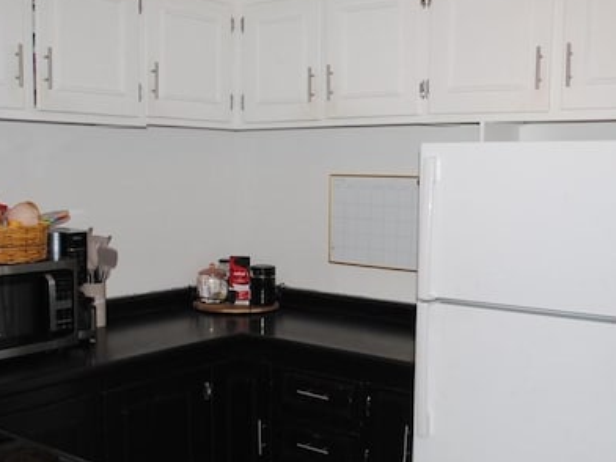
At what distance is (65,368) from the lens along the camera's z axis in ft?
8.62

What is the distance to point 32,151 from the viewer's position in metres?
3.13

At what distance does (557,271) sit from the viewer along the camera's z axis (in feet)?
7.46

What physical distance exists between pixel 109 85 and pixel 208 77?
506 millimetres

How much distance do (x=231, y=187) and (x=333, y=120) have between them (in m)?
0.86

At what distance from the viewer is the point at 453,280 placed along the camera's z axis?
2.46 meters

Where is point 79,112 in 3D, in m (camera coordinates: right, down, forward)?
(-0.84, -0.43, 2.94)

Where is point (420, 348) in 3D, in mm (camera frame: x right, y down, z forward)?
(358, 373, 2525)

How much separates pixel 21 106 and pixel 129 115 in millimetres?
458

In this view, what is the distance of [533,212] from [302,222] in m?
1.59

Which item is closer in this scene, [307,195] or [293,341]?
[293,341]

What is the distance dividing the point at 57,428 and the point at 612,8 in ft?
7.36

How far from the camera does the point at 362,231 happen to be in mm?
3543

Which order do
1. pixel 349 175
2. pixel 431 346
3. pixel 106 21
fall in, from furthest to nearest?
pixel 349 175, pixel 106 21, pixel 431 346

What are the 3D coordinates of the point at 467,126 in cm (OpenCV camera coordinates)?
(64, -42, 321)

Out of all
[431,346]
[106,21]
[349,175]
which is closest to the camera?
[431,346]

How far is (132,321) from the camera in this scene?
11.1 feet

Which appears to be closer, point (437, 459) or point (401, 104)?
point (437, 459)

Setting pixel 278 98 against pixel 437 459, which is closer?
pixel 437 459

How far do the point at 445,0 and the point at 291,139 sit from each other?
109 centimetres

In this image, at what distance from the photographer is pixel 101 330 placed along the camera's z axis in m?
3.16

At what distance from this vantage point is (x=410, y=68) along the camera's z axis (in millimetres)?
3029

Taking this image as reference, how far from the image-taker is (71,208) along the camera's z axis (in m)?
3.28
